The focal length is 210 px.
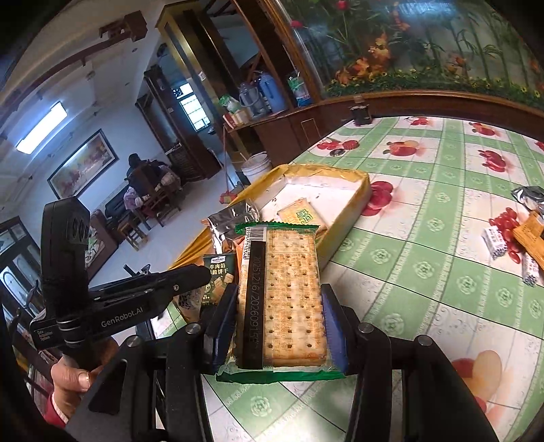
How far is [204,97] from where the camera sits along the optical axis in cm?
184.5

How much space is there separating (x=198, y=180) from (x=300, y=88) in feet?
10.372

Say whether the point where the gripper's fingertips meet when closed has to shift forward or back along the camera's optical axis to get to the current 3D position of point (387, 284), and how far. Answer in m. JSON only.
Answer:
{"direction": "forward", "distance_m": 0.051}

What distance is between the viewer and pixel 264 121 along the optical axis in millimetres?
1503

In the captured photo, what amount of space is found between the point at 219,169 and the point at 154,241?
6.087ft

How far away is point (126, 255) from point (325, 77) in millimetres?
3610

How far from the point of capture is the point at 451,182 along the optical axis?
0.228m

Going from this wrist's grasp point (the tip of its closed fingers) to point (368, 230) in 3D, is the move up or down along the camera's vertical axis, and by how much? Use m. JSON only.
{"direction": "up", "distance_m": 0.041}

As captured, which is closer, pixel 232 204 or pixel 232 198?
pixel 232 204

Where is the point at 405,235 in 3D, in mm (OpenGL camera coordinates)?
(148, -1, -210)

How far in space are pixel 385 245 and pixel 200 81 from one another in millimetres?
2381

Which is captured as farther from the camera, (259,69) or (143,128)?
(143,128)

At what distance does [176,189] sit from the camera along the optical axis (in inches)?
125.03

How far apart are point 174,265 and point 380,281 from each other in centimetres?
27.9

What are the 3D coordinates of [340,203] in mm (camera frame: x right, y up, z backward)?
(93, 45, -299)

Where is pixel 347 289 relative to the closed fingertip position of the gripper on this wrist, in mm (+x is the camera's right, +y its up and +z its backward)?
(70, -19, -68)

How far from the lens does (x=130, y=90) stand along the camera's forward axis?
3011 millimetres

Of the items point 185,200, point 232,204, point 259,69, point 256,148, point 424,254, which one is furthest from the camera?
point 185,200

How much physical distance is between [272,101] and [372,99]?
0.818m

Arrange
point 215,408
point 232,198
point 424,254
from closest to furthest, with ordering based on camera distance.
point 215,408 → point 424,254 → point 232,198

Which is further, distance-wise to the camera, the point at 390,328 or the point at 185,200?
the point at 185,200

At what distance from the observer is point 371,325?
0.252ft

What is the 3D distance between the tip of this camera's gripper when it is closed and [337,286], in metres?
0.099

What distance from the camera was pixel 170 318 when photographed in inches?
10.49

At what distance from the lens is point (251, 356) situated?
0.086 meters

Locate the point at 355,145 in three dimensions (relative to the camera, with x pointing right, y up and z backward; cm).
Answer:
(17.9, 20.5, -42.8)

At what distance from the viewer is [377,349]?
0.062 metres
